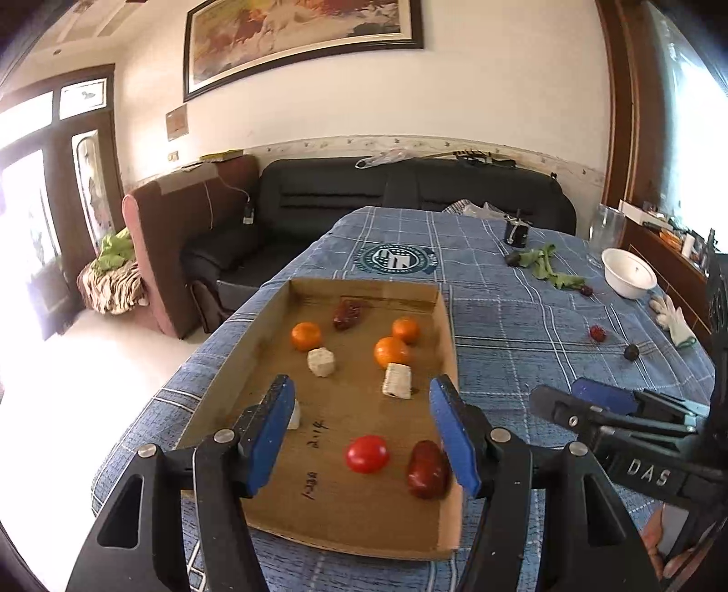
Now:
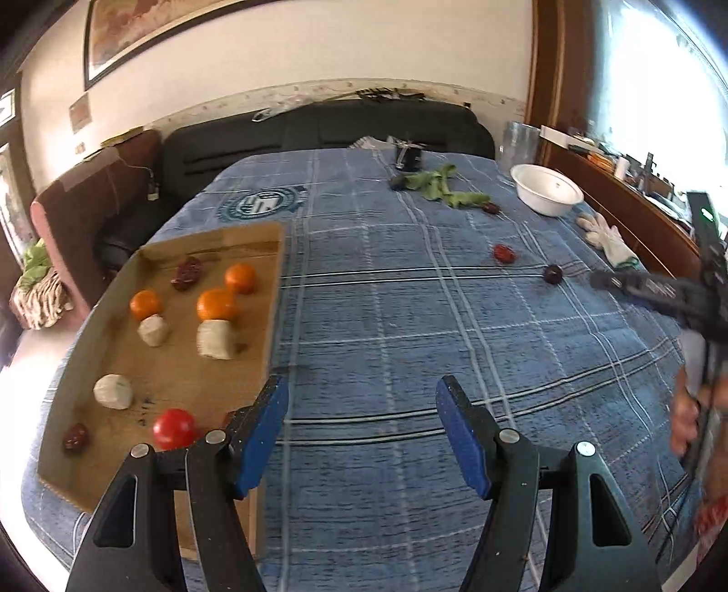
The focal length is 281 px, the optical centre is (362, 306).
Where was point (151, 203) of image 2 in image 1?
[244, 226]
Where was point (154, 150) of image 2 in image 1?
[251, 176]
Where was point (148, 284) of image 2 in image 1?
[294, 315]
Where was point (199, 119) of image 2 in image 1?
[300, 154]
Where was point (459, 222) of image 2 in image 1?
[564, 302]
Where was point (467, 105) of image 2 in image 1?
[554, 175]
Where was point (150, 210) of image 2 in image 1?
[242, 233]
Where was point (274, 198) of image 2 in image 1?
[406, 256]
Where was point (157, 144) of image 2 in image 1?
[254, 170]
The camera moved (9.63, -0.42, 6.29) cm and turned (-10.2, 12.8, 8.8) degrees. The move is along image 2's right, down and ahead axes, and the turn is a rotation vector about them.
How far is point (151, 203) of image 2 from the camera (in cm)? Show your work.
Same point in image 1: (244, 226)
Lens distortion: too large to triangulate
Estimated depth ~ 112.0 cm
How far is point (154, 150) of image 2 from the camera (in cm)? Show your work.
Same point in image 1: (251, 176)
Lens distortion: too large to triangulate
Estimated depth ~ 116.5 cm
